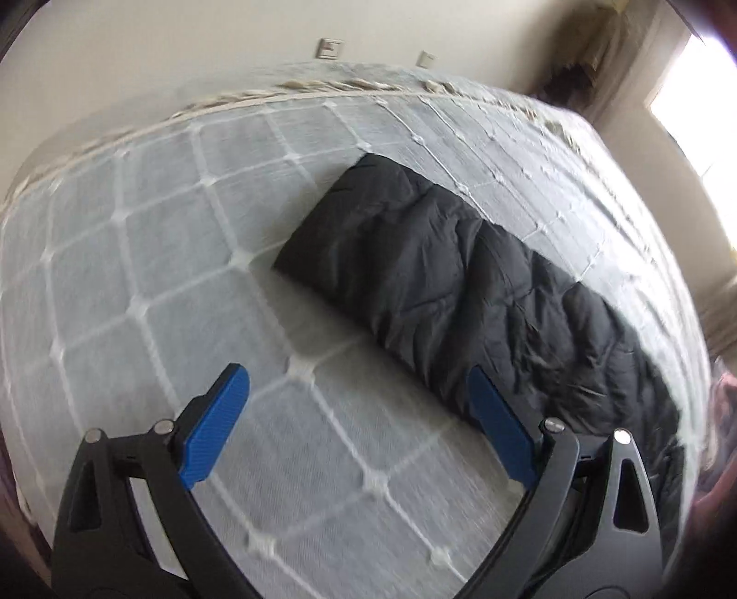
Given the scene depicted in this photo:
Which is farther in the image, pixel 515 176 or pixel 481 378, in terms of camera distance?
pixel 515 176

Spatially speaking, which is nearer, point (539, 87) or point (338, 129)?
point (338, 129)

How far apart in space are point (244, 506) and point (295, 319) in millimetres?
108

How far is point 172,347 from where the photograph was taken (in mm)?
131

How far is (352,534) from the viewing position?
113mm

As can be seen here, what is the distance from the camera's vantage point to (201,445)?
0.066m

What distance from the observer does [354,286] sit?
0.154m

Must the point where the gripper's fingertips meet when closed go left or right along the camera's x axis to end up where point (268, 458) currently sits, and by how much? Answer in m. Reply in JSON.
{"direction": "left", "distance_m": 0.044}

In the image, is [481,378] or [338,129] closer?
[481,378]

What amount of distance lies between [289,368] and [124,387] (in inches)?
3.93

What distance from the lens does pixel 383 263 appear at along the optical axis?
158 millimetres

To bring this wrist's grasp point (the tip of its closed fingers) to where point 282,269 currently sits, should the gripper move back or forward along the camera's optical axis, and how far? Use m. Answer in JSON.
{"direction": "forward", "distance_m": 0.034}

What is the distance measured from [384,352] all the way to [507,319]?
0.281 ft

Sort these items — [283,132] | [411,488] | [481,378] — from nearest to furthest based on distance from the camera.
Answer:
[481,378] < [411,488] < [283,132]

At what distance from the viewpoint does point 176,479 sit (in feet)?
0.152

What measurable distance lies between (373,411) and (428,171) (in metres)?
0.233

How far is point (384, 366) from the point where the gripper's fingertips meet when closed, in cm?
3.3

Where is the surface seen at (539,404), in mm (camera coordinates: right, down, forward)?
(126, 75, 155)

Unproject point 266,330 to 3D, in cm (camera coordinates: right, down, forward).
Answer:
(-5.0, 2.0, 15.2)

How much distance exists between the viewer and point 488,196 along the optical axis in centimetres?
28.5

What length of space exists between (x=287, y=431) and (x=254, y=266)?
0.098m

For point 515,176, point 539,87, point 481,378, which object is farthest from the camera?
point 539,87

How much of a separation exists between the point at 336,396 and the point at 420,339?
0.054 meters

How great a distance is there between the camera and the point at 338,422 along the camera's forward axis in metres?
0.140

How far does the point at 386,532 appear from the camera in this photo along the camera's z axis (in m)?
0.117

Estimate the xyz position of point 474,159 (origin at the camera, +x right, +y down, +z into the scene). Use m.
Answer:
(0.153, -0.174, 0.316)

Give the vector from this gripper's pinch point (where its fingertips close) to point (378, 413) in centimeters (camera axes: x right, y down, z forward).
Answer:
(1.2, 3.0, 1.6)
